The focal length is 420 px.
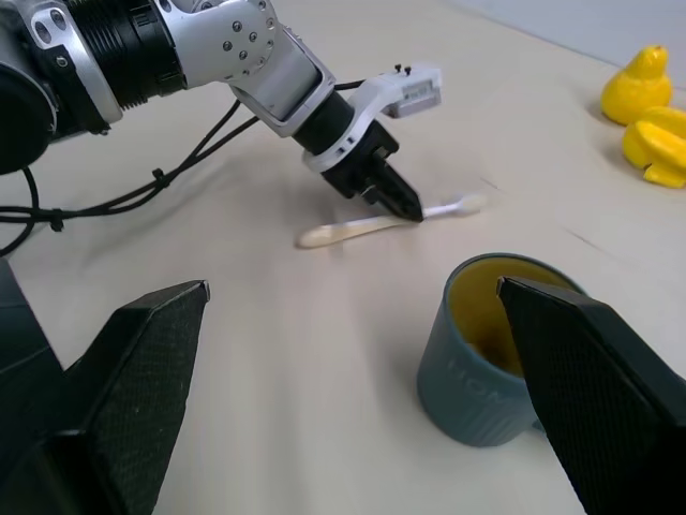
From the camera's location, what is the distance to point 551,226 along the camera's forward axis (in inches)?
15.37

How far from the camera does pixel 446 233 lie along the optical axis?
37.8cm

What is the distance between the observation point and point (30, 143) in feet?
0.69

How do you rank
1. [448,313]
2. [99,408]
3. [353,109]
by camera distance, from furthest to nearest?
1. [353,109]
2. [448,313]
3. [99,408]

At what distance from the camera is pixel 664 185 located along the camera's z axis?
1.404 feet

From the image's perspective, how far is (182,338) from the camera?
0.276 feet

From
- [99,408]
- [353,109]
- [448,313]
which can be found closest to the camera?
[99,408]

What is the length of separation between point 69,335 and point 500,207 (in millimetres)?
378

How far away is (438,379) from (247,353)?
134mm

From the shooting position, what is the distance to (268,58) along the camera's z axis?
0.26m

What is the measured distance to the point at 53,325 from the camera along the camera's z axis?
308 millimetres

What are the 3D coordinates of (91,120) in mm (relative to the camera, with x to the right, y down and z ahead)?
(-136, -76, 232)

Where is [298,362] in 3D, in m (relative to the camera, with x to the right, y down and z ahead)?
(-0.027, 0.071, 0.288)

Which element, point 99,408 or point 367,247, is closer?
point 99,408

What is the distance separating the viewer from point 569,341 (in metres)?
0.07

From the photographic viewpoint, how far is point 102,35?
0.21 metres

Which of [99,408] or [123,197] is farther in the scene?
[123,197]

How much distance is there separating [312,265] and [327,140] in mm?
102

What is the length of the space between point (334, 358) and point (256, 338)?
58 millimetres

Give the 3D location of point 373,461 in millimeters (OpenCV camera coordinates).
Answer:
(21, 119, 244)

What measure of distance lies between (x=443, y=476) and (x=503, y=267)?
12.3 centimetres

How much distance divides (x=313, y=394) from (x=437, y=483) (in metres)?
0.09

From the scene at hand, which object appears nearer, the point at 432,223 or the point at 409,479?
the point at 409,479
